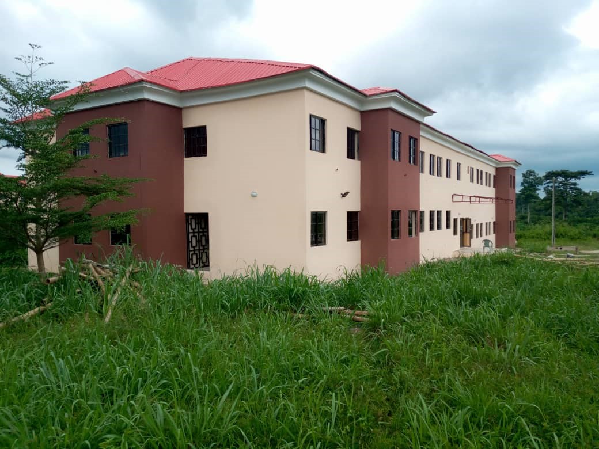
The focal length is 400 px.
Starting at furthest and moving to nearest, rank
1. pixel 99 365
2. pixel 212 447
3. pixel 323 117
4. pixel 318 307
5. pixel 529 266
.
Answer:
pixel 323 117, pixel 529 266, pixel 318 307, pixel 99 365, pixel 212 447

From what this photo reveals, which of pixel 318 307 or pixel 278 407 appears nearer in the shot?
pixel 278 407

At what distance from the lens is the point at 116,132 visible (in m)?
13.2

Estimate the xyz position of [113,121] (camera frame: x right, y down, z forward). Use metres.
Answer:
(-4.33, -2.41, 9.44)

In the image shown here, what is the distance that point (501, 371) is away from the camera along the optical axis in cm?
459

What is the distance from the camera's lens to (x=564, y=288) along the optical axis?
775 centimetres

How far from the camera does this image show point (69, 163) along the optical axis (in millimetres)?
8359

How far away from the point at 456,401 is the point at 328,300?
3.10 meters

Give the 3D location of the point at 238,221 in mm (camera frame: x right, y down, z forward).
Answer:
(-1922, -100, 12789)

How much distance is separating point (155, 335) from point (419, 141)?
1474cm

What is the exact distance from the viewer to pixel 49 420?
10.8 feet

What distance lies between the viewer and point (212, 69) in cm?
1439

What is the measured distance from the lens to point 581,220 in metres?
48.5

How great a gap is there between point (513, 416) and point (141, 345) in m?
4.03

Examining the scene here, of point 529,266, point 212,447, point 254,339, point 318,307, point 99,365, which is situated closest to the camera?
point 212,447

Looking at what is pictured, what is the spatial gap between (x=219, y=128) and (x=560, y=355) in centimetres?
1095

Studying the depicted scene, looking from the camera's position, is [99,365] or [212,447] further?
[99,365]

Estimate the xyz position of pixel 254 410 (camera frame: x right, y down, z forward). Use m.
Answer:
(-0.41, 1.70, 3.68)

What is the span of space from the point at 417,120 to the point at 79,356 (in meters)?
15.2

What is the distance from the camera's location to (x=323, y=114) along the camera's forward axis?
41.2 feet

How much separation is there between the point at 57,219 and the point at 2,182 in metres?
1.19

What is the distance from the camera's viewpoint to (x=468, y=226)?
89.2ft
